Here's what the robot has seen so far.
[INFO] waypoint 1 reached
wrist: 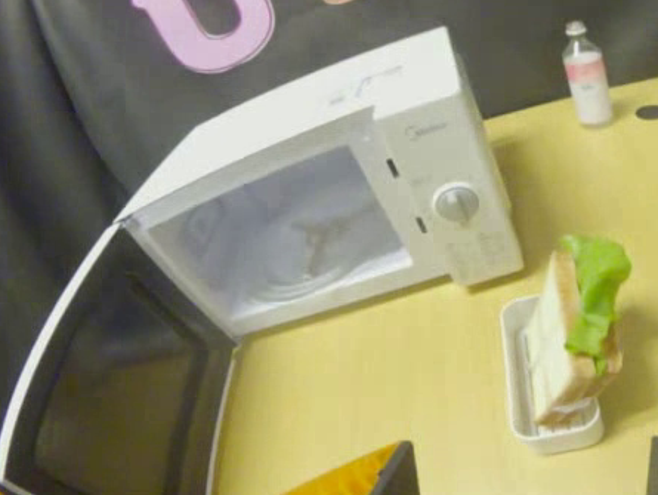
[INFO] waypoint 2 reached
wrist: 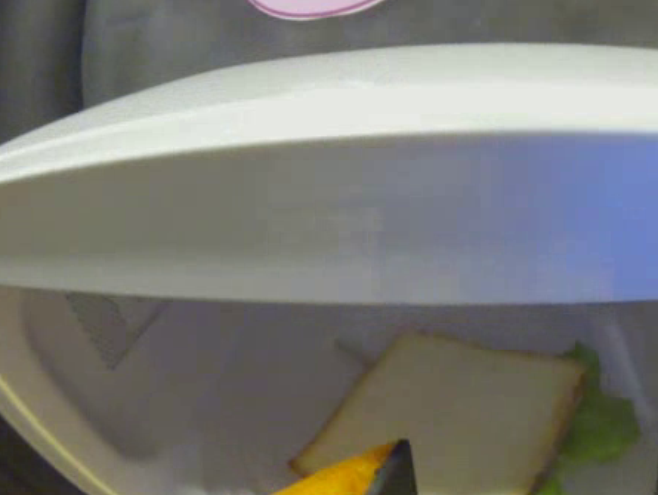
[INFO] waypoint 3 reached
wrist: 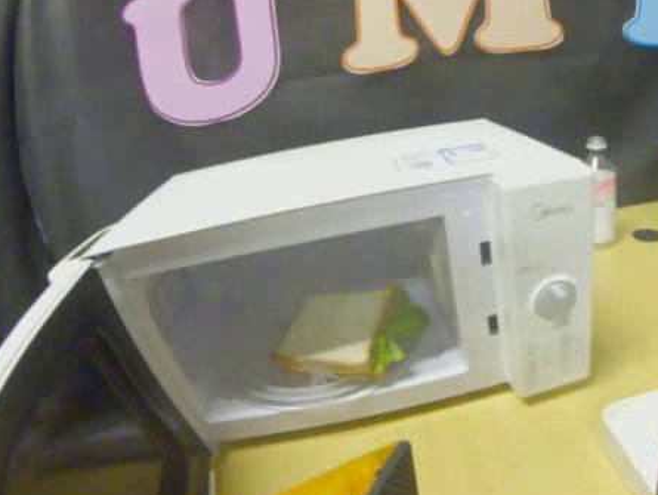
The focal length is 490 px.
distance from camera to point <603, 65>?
25.2 in.
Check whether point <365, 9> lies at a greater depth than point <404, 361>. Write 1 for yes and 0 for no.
1
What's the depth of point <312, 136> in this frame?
29.8 in.
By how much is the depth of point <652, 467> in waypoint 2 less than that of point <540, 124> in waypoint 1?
21.4 in.
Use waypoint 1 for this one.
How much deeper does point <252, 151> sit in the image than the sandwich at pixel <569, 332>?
6.6 in.
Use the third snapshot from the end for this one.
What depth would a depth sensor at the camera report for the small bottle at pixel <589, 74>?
22.3 in.
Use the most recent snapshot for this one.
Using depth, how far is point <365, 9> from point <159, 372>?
24.1 in.
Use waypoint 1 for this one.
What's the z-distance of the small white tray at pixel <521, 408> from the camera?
13.5 in.
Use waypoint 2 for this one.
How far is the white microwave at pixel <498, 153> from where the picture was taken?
2.4 in.
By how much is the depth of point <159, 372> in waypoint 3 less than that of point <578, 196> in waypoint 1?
4.8 in.
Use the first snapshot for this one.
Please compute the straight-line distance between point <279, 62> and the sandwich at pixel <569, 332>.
28.7 in.
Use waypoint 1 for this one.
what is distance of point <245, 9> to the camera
29.1 in.
